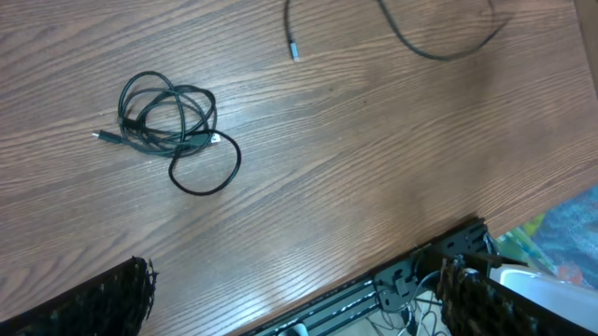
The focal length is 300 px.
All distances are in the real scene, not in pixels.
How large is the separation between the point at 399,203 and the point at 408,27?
1.028 ft

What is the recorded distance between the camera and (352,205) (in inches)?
19.89

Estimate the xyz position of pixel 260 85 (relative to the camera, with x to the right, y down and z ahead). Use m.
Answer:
(-0.061, -0.127, 0.462)

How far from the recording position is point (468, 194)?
57.3cm

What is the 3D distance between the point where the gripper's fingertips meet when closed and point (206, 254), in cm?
38.1

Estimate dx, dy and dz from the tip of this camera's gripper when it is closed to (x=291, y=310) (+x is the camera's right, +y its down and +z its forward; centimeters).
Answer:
(-1.3, 18.9, 37.9)

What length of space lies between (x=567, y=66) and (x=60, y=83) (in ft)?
3.053

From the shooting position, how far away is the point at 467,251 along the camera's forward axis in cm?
53.7

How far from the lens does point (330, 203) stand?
0.494 metres

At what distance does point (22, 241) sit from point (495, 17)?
85.8 cm

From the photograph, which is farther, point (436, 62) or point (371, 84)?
point (436, 62)

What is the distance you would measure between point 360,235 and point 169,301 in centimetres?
30.6

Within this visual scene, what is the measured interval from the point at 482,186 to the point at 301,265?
384 mm

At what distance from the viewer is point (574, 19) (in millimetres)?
653

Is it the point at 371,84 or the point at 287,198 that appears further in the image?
the point at 371,84

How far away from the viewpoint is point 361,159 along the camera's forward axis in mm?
510

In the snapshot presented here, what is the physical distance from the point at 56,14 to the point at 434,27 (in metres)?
0.585

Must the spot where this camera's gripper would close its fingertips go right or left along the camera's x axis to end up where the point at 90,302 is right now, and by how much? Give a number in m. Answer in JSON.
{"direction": "left", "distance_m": 0.048}

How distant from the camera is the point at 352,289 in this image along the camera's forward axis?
19.27 inches

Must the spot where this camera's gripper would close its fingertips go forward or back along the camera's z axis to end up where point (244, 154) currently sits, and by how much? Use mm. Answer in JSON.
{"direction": "forward", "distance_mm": 360}

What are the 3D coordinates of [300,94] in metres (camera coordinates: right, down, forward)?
(0.001, -0.117, 0.480)

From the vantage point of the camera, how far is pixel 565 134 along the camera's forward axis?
0.645 meters

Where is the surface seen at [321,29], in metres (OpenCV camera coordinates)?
(0.035, -0.226, 0.490)

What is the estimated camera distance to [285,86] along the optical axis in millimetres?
473

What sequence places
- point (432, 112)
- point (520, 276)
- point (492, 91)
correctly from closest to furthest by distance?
point (520, 276) < point (432, 112) < point (492, 91)

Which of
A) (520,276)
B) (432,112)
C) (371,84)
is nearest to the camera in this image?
(520,276)

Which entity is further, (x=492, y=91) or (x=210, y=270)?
(x=492, y=91)
